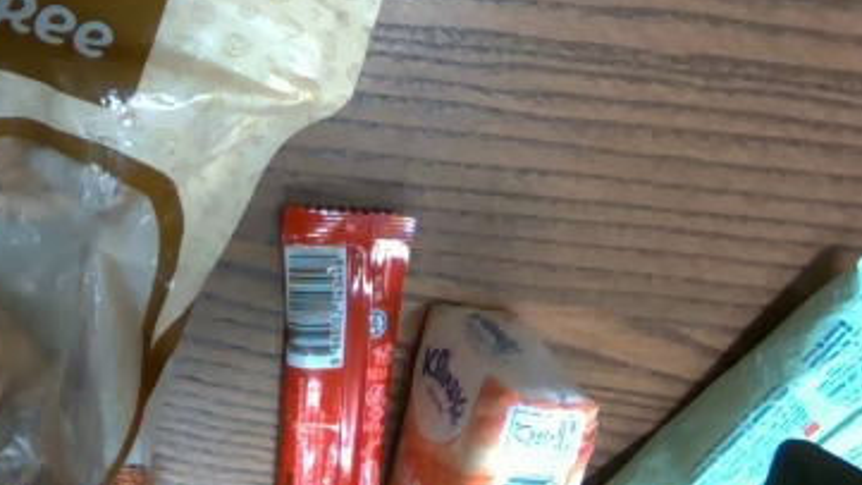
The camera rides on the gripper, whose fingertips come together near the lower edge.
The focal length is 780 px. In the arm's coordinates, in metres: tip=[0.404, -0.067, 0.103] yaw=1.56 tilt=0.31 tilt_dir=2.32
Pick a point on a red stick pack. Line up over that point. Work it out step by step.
Red stick pack: at (342, 244)
Spot straight below the gripper: (246, 237)
Offset right in the image ≈ 0.024 m
Offset up in the image ≈ -0.001 m
Image right, in the arm's axes = (cos(yaw), sin(yaw)) = (cos(1.56), sin(1.56)) = (0.011, 1.000)
Image up, in the arm's axes = (-sin(yaw), cos(yaw)) = (-1.000, 0.011)
Move = offset right × image right + offset up × image up = 0.024 × (0.011, 1.000) + (-0.001) × (-1.000, 0.011) = (0.001, 0.024) m
Target = tip + move = (0.404, -0.067) + (0.001, 0.024) = (0.405, -0.043) m
Distance to move = √(0.001² + 0.024²) = 0.024 m
Lined up before moving (within 0.02 m)? 0.024 ≥ 0.02, so no
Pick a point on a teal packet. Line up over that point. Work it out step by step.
Teal packet: at (841, 385)
Spot straight below the gripper: (246, 237)
Offset right in the image ≈ 0.170 m
Offset up in the image ≈ -0.046 m
Image right, in the arm's axes = (cos(yaw), sin(yaw)) = (cos(1.56), sin(1.56)) = (0.011, 1.000)
Image up, in the arm's axes = (-sin(yaw), cos(yaw)) = (-1.000, 0.011)
Move = offset right × image right + offset up × image up = 0.170 × (0.011, 1.000) + (-0.046) × (-1.000, 0.011) = (0.048, 0.169) m
Target = tip + move = (0.404, -0.067) + (0.048, 0.169) = (0.452, 0.102) m
Distance to move = √(0.048² + 0.169²) = 0.176 m
Lined up before moving (within 0.02 m)? 0.176 ≥ 0.02, so no
